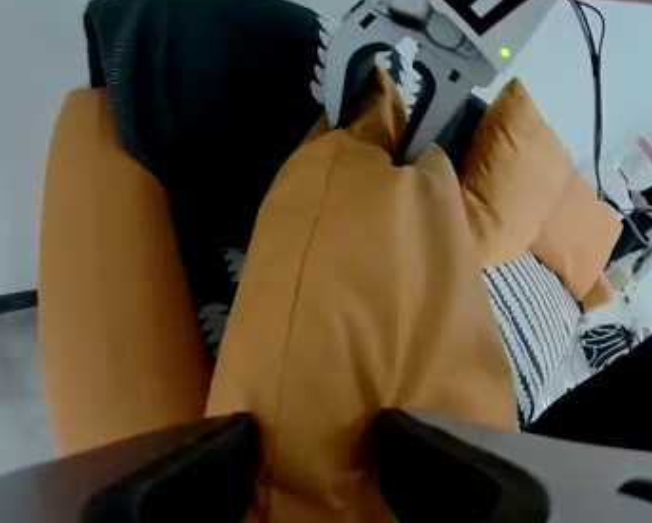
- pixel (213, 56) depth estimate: 224 millimeters
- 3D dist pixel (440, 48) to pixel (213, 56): 194 millimeters
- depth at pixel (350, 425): 95 millimeters
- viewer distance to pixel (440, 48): 168 millimeters
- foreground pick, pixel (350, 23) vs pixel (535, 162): Pixel (350, 23)
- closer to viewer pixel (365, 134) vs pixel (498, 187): Pixel (365, 134)
